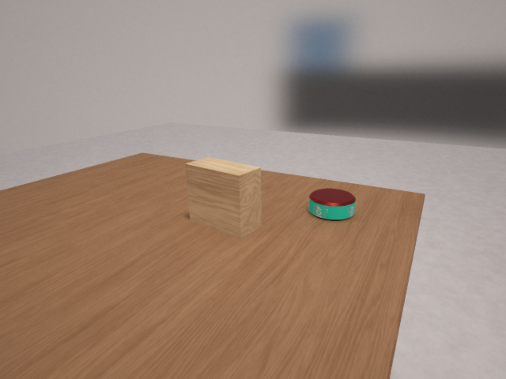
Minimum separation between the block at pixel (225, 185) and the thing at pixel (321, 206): 10 cm
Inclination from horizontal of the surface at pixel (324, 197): 1°
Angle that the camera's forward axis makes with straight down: 70°
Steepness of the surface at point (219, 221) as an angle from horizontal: 90°
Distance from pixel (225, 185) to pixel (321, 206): 18 cm
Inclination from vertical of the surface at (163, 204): 90°
